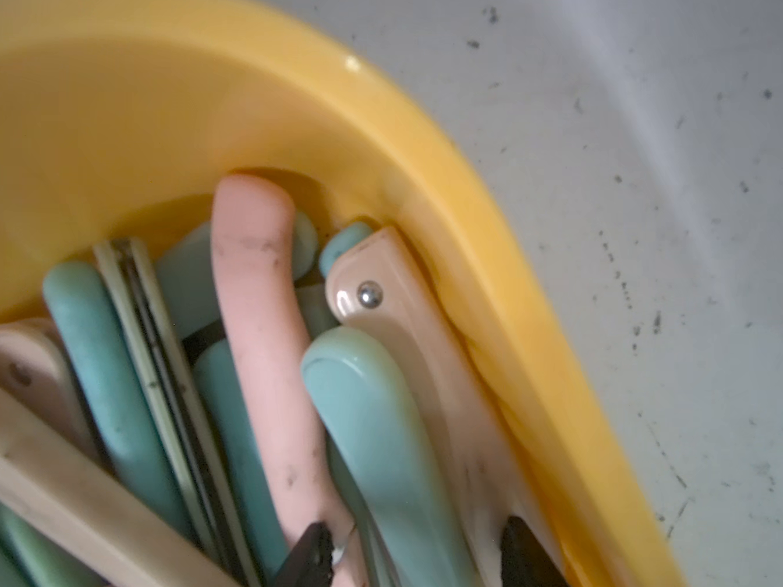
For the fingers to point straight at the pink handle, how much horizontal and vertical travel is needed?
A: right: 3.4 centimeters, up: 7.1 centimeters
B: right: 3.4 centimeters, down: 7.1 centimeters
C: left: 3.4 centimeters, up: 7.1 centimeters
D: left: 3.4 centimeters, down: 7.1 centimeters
C
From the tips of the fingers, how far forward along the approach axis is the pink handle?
2.1 centimeters
